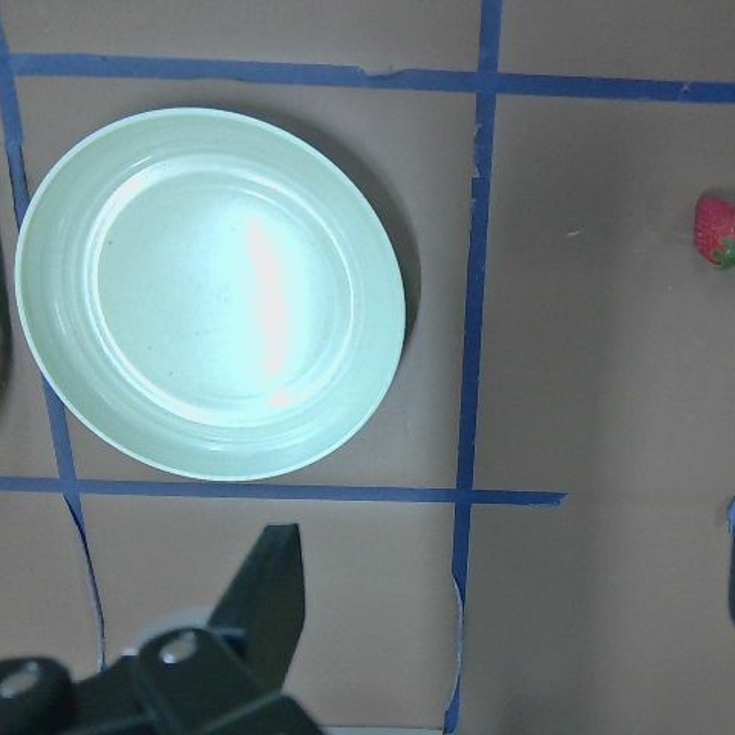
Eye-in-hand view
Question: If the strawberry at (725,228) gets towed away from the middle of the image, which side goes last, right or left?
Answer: left

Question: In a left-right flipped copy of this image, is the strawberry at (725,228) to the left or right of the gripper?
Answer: left

